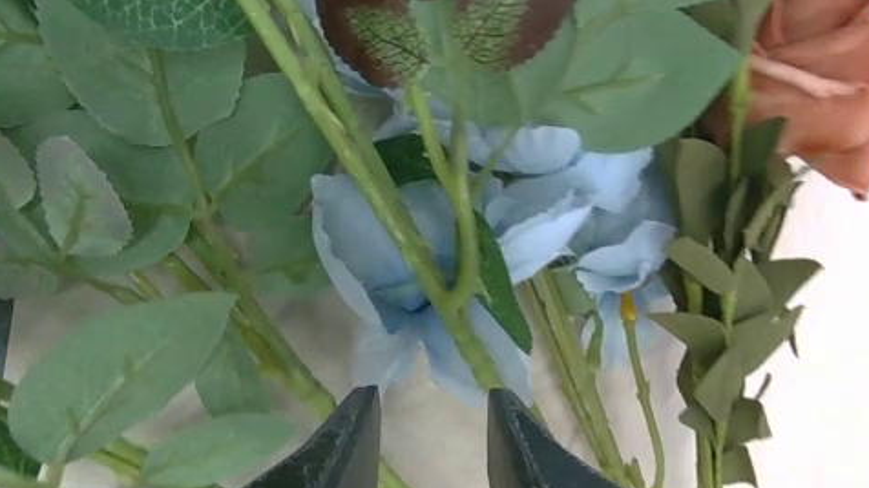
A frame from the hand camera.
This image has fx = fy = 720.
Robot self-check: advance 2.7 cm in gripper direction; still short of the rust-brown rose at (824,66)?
Yes.
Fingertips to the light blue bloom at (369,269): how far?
0.032 m.
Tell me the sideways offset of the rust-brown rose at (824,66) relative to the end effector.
0.078 m right.
